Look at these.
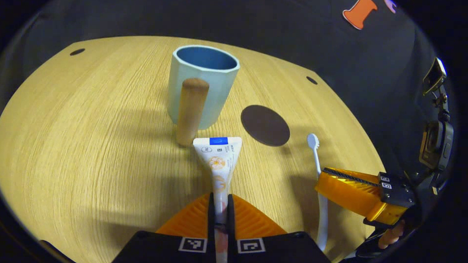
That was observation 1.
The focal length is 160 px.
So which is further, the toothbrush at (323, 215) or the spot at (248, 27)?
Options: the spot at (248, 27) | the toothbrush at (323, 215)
the spot at (248, 27)

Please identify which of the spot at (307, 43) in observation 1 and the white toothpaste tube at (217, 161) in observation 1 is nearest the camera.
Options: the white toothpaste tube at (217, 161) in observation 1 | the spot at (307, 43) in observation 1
the white toothpaste tube at (217, 161) in observation 1

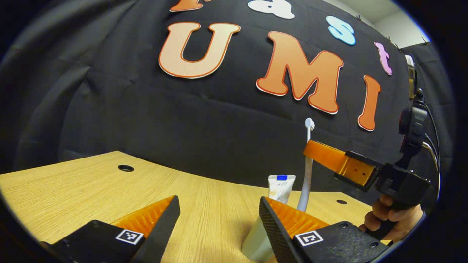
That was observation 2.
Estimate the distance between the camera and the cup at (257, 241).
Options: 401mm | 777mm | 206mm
206mm

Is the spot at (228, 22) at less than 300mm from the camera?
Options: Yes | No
No

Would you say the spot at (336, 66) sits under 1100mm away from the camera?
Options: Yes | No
Yes

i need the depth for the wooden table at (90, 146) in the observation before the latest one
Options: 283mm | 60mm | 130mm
130mm

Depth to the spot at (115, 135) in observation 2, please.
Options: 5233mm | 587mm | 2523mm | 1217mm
587mm

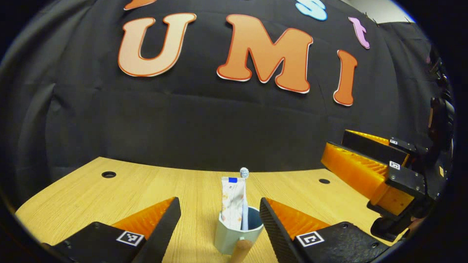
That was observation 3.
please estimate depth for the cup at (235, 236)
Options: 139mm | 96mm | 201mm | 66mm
201mm

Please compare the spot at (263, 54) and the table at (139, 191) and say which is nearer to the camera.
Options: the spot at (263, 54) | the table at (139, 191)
the table at (139, 191)

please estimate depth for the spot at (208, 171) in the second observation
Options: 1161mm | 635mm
635mm

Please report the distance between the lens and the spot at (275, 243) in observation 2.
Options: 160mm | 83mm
83mm

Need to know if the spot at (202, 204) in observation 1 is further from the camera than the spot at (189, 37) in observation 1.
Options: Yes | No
No

